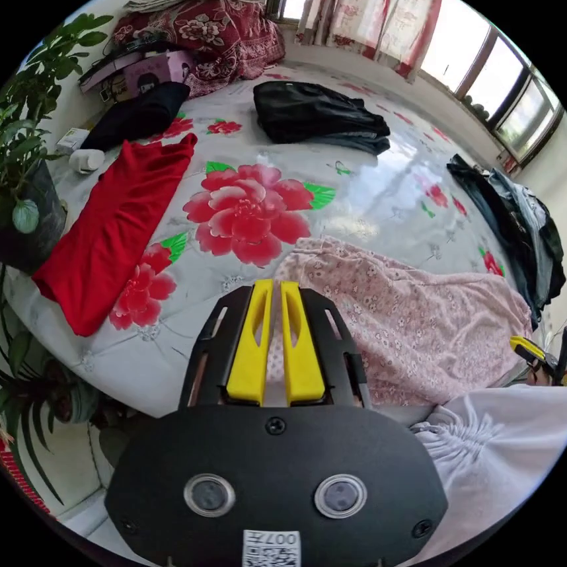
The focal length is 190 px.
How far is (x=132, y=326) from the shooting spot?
0.615ft

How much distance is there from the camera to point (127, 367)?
0.170 m

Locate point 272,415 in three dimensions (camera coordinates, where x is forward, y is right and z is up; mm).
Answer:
(49, -3, -40)

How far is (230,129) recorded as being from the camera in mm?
342

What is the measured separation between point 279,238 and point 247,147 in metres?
0.235

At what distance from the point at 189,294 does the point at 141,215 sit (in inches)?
6.05

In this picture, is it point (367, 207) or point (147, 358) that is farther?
point (367, 207)

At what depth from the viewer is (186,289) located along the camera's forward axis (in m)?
0.218

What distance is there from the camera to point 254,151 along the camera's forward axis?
12.63 inches

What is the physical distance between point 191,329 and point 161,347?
0.152 ft

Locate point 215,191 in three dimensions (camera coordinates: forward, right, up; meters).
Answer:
(0.272, -0.111, 0.151)

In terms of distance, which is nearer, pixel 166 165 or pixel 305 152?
pixel 166 165

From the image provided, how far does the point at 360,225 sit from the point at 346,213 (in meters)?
0.032

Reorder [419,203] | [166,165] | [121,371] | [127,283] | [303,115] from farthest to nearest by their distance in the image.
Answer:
[419,203]
[303,115]
[166,165]
[127,283]
[121,371]

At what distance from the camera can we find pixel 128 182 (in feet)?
0.756

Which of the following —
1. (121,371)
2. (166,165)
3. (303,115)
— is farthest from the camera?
(303,115)

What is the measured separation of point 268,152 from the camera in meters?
0.326

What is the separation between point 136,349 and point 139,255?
0.131m

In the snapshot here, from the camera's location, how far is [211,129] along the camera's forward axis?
13.14 inches

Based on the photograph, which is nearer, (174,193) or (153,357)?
(153,357)

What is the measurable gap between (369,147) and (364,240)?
0.333 m

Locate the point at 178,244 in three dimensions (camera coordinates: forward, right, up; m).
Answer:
(0.236, -0.148, 0.056)

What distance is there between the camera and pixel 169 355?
7.38 inches
